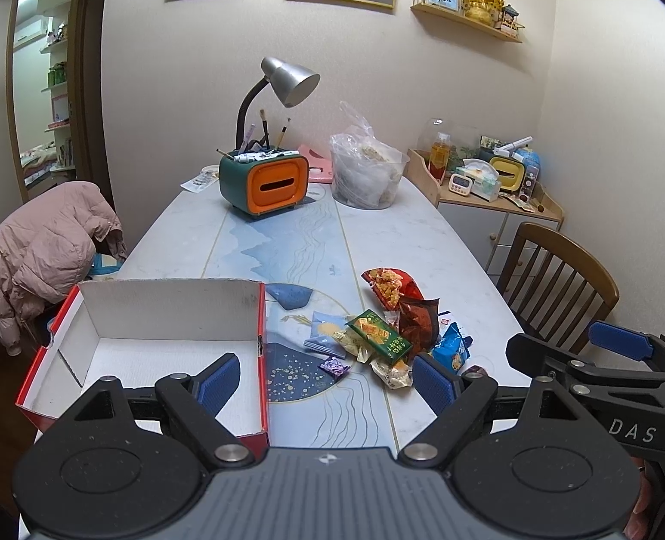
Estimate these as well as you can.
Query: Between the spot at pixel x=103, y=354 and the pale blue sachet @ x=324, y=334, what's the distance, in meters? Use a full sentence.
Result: From the spot at pixel x=103, y=354 to the pale blue sachet @ x=324, y=334 it is 0.342 meters.
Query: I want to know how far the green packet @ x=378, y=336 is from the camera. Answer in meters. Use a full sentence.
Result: In this image, the depth of the green packet @ x=378, y=336 is roughly 0.422 meters.
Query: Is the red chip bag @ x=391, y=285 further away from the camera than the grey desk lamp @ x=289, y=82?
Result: Nope
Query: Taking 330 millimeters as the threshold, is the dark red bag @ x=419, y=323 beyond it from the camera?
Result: Yep
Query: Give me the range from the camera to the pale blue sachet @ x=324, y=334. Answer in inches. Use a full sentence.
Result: The estimated depth of the pale blue sachet @ x=324, y=334 from the camera is 18.2 inches.
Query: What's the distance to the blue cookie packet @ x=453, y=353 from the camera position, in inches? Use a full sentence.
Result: The blue cookie packet @ x=453, y=353 lies at roughly 16.4 inches from the camera.
